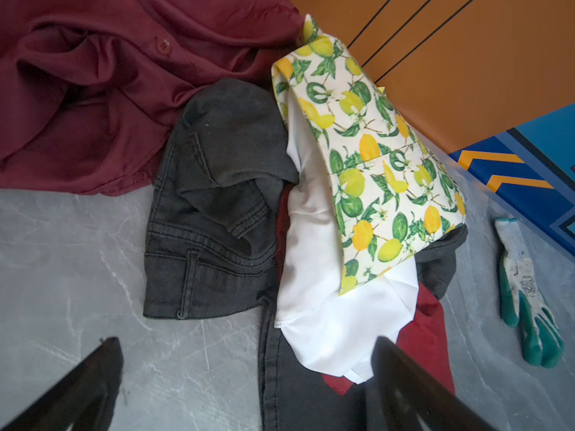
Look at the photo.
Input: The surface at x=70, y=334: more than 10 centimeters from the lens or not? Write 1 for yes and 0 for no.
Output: 1
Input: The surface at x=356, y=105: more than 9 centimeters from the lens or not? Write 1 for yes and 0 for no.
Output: 1
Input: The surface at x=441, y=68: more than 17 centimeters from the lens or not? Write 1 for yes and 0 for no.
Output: 1
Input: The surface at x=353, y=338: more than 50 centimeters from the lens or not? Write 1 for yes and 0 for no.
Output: 0
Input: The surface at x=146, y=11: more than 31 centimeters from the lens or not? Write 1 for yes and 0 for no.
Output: 0
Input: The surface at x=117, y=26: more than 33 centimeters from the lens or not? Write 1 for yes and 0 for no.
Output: 0
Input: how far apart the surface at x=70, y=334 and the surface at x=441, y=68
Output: 55 centimeters
